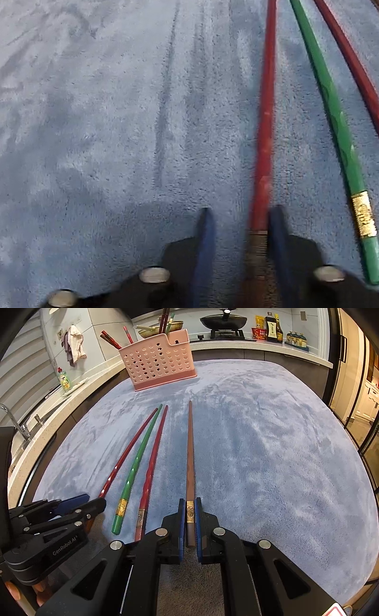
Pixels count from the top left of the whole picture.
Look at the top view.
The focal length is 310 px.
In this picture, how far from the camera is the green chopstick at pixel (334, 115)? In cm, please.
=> 13.6 centimeters
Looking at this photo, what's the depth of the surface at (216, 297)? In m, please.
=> 0.112 meters
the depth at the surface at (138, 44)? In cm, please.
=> 17.6 centimeters
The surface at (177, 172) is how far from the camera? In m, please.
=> 0.138 meters
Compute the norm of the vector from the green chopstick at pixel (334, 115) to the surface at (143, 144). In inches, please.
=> 3.6 inches
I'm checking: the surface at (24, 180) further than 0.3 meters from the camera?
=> no
